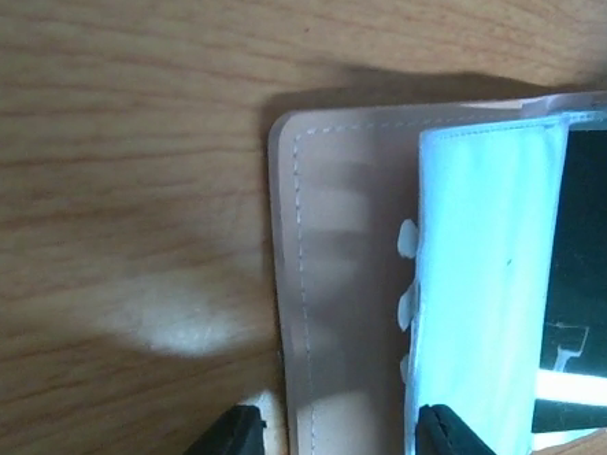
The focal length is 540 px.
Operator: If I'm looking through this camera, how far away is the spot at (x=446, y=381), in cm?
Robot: Approximately 11.5 cm
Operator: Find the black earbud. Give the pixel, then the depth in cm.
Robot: I don't see a black earbud.
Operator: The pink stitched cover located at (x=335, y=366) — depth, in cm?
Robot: Approximately 10.6 cm
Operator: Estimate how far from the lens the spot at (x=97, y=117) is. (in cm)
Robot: Approximately 7.5 cm
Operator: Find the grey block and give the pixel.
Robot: I don't see a grey block.
